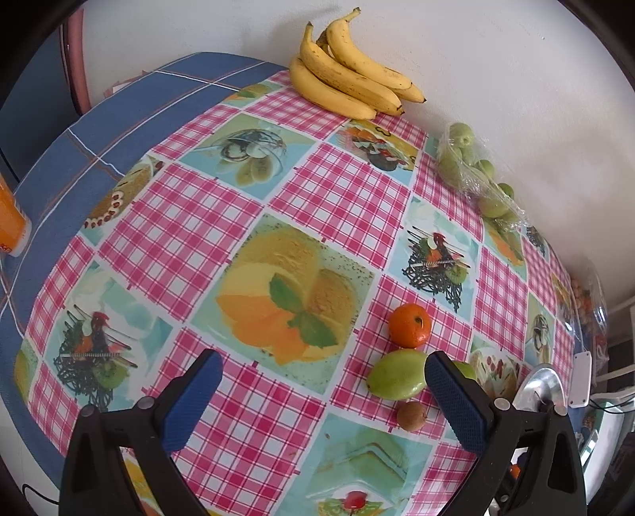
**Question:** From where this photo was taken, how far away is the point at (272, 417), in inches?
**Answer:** 6.1 inches

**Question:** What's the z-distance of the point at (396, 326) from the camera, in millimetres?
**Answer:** 184 millimetres

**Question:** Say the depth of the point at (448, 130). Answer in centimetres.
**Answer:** 27.6 centimetres

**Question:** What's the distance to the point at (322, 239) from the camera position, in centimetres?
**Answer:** 21.6 centimetres

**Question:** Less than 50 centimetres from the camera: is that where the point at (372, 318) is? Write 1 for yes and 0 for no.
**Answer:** 1

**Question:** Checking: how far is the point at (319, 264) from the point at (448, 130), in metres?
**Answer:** 0.289 metres

